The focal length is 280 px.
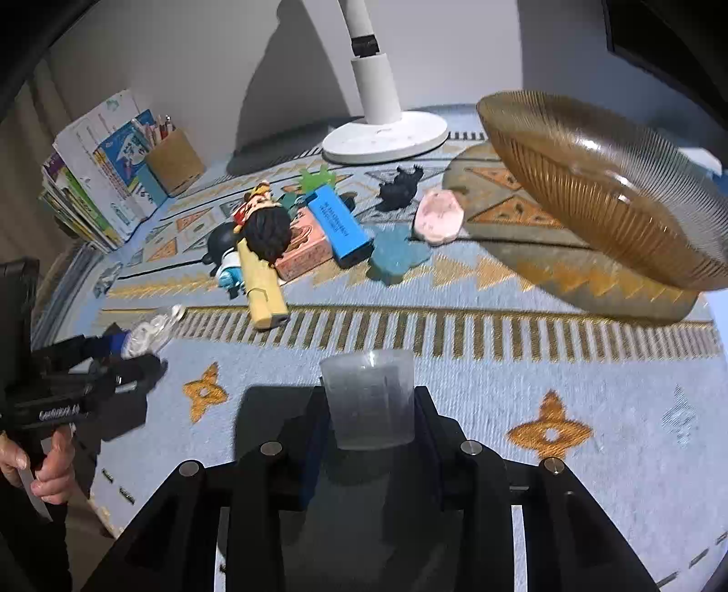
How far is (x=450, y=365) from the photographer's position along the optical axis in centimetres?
13.3

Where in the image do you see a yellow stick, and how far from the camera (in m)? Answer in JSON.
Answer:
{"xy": [264, 287], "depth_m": 0.168}

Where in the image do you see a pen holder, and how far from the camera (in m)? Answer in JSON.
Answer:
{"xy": [173, 157], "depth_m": 0.365}

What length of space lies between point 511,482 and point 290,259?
0.170 metres

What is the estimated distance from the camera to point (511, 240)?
0.168 metres

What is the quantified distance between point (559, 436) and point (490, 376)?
4.7cm

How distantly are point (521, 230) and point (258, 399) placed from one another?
8.05 inches

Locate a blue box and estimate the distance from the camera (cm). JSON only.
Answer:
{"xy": [339, 226], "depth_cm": 18.5}

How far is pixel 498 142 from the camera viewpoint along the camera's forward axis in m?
0.131

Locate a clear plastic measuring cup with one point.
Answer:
(369, 399)

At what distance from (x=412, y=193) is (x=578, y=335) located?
155 millimetres

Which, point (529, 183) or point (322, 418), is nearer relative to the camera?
point (322, 418)

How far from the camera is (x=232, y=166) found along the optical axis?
39.6cm

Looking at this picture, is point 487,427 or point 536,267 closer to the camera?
point 487,427

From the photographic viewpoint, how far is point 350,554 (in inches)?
3.66

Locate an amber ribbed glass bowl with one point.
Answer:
[605, 191]

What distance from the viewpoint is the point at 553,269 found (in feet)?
0.484

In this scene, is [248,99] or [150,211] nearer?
[248,99]

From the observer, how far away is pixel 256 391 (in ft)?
0.489

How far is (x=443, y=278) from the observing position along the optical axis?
0.162 m

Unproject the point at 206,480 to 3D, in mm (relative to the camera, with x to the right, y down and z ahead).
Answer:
(-45, 44, 61)

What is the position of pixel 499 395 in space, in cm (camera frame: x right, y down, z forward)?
(6.3, 3.4, 11.9)
